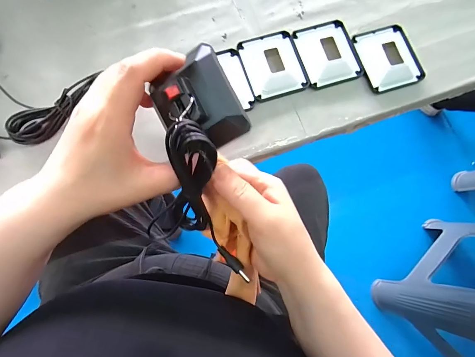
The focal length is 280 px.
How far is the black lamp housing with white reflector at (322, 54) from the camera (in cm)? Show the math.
Edges: (316, 25), (339, 83)
Real size ≈ 7.4 cm
Size in the image = √((339 − 316)² + (83 − 25)²) = 62 px
Distance = focal length × real size / size in the image = 280 × 7.4 / 62 = 33.4 cm
